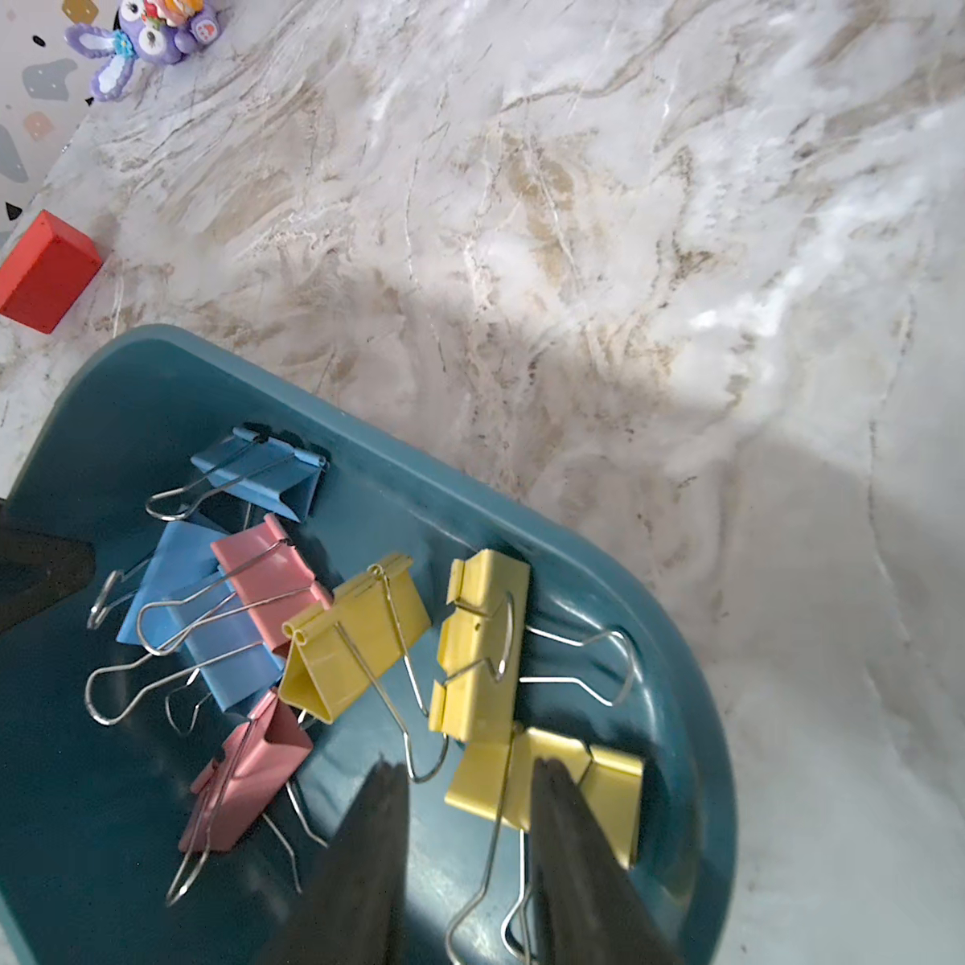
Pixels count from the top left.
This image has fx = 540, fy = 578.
The direction the pink clip located at (x=279, y=571) must move sideways to be horizontally centred in the image is right.
The displacement taking the pink clip located at (x=279, y=571) to the yellow clip located at (x=380, y=614), expressed in the camera's left/right, up/down and forward/back, is 44mm to the right, 7mm down and 37mm back.
